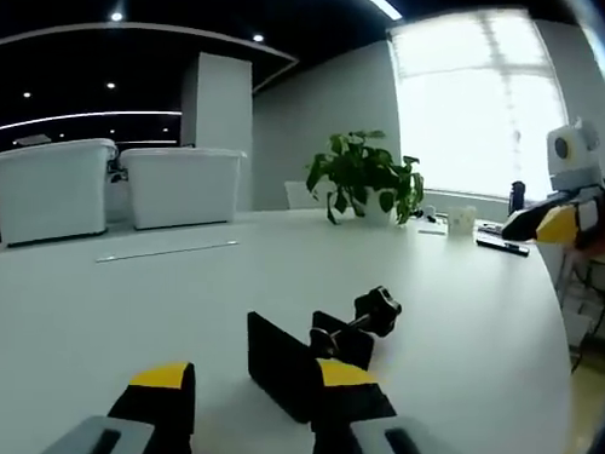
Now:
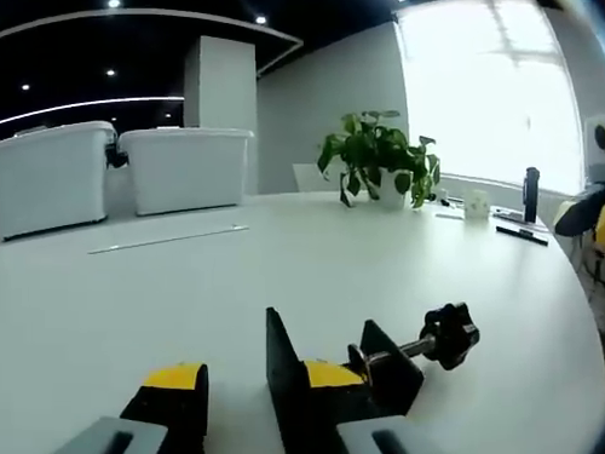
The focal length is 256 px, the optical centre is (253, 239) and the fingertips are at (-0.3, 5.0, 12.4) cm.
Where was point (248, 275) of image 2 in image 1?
[235, 284]
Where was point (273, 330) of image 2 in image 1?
[255, 330]
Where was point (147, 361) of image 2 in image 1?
[138, 361]
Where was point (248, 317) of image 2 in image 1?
[233, 318]
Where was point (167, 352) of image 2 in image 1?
[157, 354]
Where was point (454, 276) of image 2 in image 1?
[431, 287]
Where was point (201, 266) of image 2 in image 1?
[194, 276]
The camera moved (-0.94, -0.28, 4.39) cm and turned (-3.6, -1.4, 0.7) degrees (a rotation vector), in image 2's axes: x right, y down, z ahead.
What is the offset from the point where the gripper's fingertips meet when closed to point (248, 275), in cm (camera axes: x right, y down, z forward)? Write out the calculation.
In image 1: (235, 284)
Lens distortion: small
With the camera's turn undone = (235, 284) rotated by (3.6, 1.4, -0.7) degrees = (242, 268)
Shift in y = 268 - 275 = -7 px, too small to triangulate
Estimated depth: about 27.8 cm
Right of the camera = (x - centre x) * depth / focal length = (248 - 253) * 27.8 / 256 = -0.5 cm
Down from the camera = (y - centre y) * depth / focal length = (275 - 239) * 27.8 / 256 = 3.9 cm
From the fingertips = (right, down, depth) - fingertips = (-0.5, 3.9, 27.8) - (-0.3, 5.0, 12.4) = (-0.2, -1.1, 15.4) cm
If I closed now, would that point be between the fingertips? no
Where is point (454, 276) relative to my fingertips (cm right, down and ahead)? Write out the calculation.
In image 1: (431, 287)
Lens distortion: too large to triangulate
Estimated depth: about 23.4 cm
Right of the camera: about 24.0 cm
Down from the camera: about 4.4 cm
From the fingertips = (right, down, depth) - fingertips = (24.0, 4.4, 23.4) - (-0.3, 5.0, 12.4) = (24.3, -0.6, 11.0) cm
If I closed now, would that point be between the fingertips? no
